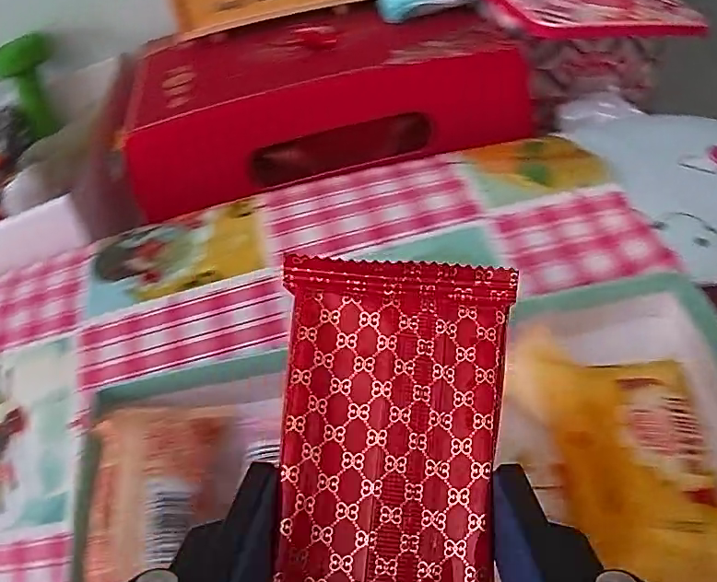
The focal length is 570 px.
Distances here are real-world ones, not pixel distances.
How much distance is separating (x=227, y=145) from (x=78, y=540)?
0.318 meters

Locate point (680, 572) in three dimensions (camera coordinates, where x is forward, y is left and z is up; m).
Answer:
(0.129, -0.093, -0.080)

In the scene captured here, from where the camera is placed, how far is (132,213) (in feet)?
1.616

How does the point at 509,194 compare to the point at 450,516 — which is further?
the point at 509,194

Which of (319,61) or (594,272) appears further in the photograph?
(319,61)

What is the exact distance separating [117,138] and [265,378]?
14.20 inches

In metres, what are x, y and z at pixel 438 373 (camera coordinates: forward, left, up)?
(0.129, -0.018, -0.019)

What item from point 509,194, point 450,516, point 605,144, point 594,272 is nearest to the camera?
point 450,516

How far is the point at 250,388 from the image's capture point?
10.35 inches

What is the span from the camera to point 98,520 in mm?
196

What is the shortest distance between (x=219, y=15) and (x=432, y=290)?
48.8 cm

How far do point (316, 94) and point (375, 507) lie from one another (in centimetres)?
37.8

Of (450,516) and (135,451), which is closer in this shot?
(450,516)

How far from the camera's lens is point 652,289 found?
0.257m

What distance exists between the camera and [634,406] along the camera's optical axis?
0.164m

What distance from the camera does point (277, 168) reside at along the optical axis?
447 millimetres

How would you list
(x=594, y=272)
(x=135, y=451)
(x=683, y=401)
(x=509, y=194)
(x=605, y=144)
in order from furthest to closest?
(x=605, y=144) → (x=509, y=194) → (x=594, y=272) → (x=135, y=451) → (x=683, y=401)

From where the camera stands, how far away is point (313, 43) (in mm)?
473

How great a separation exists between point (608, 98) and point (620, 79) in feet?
0.147

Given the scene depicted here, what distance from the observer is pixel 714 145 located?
0.369m

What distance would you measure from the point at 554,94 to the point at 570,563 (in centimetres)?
54.3

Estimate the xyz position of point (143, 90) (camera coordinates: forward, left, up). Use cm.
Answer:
(47.5, 19.9, 18.7)

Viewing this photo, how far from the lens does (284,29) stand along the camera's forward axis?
52.8cm
